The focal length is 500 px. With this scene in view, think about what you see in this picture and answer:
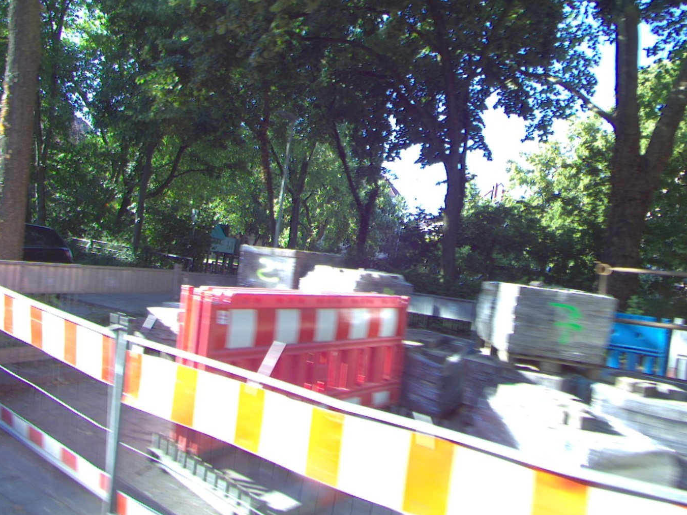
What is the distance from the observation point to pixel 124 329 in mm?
6101

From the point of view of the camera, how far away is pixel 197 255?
17691 mm

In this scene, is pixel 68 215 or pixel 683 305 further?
pixel 68 215

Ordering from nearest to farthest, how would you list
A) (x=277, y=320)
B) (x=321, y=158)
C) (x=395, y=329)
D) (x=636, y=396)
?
(x=277, y=320)
(x=636, y=396)
(x=395, y=329)
(x=321, y=158)

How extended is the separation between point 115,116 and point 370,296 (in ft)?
46.5

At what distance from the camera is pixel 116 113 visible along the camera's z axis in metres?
16.6

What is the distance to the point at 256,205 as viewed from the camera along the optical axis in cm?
6316

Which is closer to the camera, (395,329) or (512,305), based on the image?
(512,305)

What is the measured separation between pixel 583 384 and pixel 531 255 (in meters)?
9.98

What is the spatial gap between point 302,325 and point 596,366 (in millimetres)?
2516

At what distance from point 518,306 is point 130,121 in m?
14.6

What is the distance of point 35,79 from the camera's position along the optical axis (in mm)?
5515

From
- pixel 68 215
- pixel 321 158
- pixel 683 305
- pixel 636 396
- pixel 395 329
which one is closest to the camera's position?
pixel 636 396

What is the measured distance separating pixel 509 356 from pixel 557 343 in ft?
1.31

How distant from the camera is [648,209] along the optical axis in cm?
1088

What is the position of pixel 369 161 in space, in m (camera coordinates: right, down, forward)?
(0.85, -2.96, 16.21)

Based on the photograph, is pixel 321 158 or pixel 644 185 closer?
pixel 644 185

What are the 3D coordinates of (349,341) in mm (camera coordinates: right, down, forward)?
(56, 677, 4182)

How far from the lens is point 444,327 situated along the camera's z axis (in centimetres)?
1045

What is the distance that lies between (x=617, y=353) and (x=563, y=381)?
7.54 ft

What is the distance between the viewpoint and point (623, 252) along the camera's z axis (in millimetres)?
10802

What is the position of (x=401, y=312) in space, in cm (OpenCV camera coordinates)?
(55, 50, 467)

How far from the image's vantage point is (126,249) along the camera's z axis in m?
19.5
